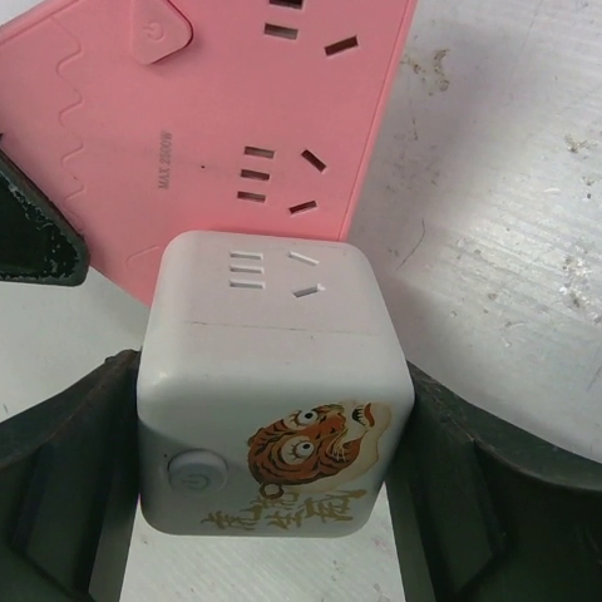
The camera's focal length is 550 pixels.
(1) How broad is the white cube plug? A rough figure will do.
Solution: 5 centimetres.
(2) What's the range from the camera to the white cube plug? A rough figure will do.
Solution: 10 centimetres.
